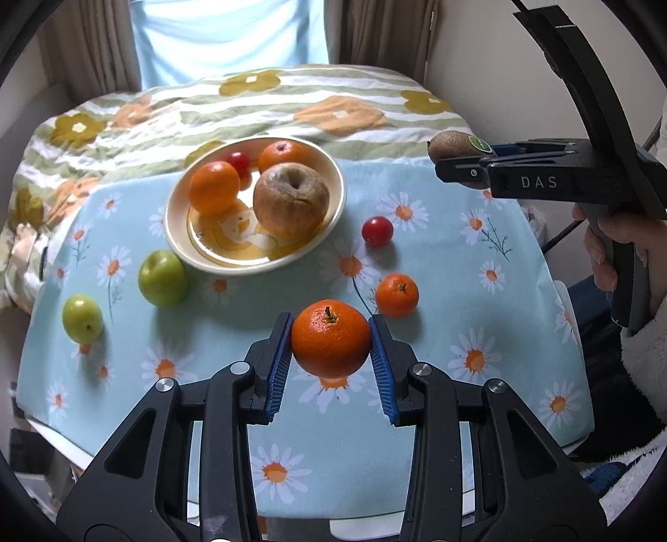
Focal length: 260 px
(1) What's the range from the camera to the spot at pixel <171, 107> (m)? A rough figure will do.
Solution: 0.75 m
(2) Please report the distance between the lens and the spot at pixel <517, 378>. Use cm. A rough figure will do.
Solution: 19 cm
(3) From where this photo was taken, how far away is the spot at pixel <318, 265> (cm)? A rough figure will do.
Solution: 25 cm
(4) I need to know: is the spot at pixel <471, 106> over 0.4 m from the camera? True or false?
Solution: True
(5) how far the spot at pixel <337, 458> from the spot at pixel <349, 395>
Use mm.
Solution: 57 mm
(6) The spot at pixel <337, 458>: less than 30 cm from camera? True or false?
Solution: True
